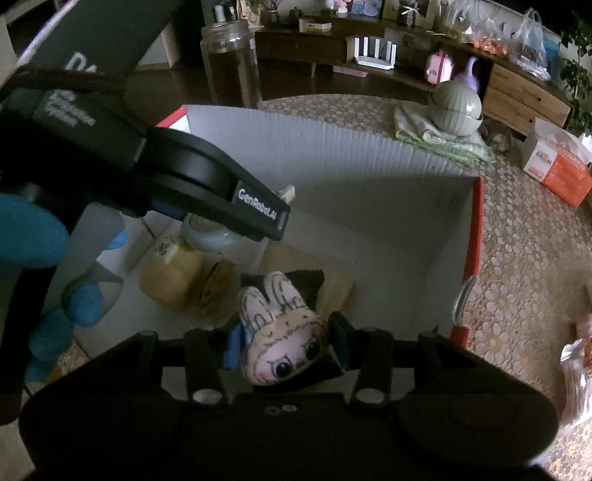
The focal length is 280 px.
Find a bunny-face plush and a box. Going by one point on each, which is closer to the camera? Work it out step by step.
Bunny-face plush: at (286, 336), depth ≈ 11.6 cm
Box: at (383, 206), depth ≈ 22.4 cm
Comparison: 11.6 < 22.4
Closer: bunny-face plush
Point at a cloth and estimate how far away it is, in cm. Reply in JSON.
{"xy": [414, 125], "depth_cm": 36.3}
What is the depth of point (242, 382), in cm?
19.5
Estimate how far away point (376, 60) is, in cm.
135.5
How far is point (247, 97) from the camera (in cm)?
31.2
